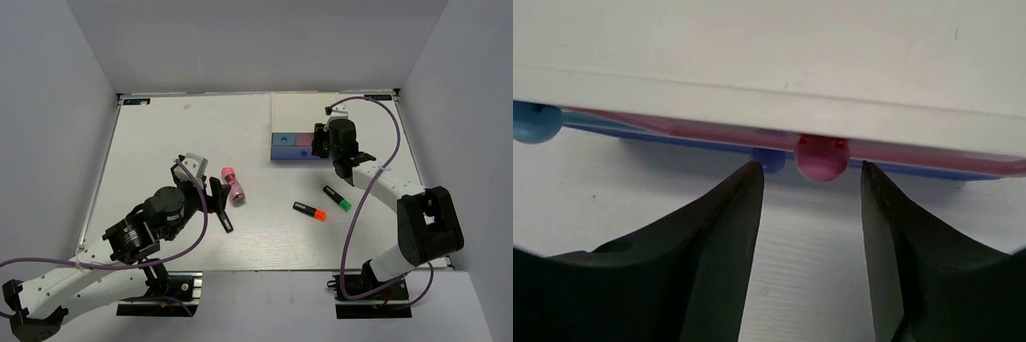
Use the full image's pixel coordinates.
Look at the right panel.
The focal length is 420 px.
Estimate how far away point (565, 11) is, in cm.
11.7
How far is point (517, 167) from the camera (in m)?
0.282
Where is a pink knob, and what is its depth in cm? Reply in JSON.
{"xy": [821, 156], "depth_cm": 14.0}
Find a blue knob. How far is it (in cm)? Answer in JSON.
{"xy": [531, 121], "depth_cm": 15.1}
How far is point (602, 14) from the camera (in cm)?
11.6
